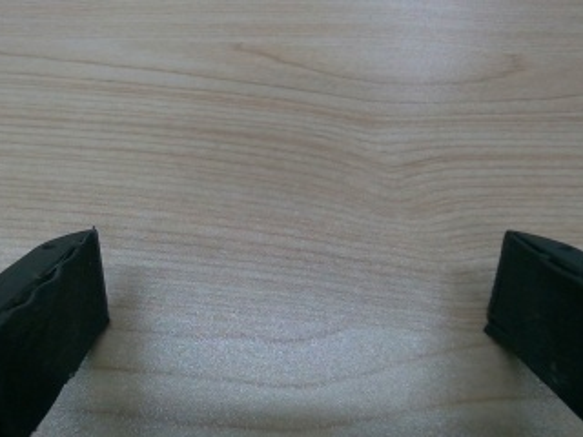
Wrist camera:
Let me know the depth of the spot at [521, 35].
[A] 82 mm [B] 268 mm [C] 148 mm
C
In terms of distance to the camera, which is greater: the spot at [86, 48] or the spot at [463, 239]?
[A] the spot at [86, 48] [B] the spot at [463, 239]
A
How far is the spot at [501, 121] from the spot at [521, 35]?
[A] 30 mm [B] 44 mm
B
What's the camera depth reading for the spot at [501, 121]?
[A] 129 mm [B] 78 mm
A
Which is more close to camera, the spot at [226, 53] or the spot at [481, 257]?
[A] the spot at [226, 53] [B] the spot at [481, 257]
B
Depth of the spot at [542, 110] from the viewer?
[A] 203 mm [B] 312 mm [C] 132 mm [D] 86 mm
C
